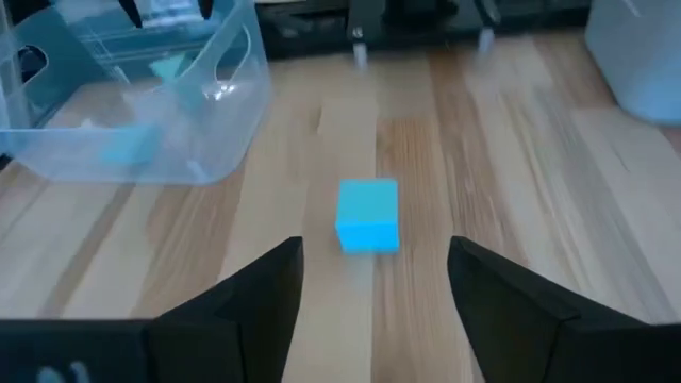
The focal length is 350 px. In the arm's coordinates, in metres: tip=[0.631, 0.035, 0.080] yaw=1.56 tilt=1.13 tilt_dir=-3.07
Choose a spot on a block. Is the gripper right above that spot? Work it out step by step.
Block: at (367, 229)
Going straight down, the gripper lands at: (393, 338)
Offset right in the image ≈ -0.006 m
Offset up in the image ≈ 0.046 m
Image right, in the arm's axes = (cos(yaw), sin(yaw)) = (cos(1.56), sin(1.56)) = (0.011, 1.000)
Image up, in the arm's axes = (-sin(yaw), cos(yaw)) = (-1.000, 0.011)
Move = offset right * image right + offset up * image up = -0.006 * (0.011, 1.000) + 0.046 * (-1.000, 0.011) = (-0.046, -0.005) m
Target = tip + move = (0.631, 0.035) + (-0.046, -0.005) = (0.585, 0.030) m
Distance to move = sqrt((-0.046)^2 + (-0.005)^2) = 0.046 m
Lined up (within 0.02 m)? 0.046 >= 0.02, so no
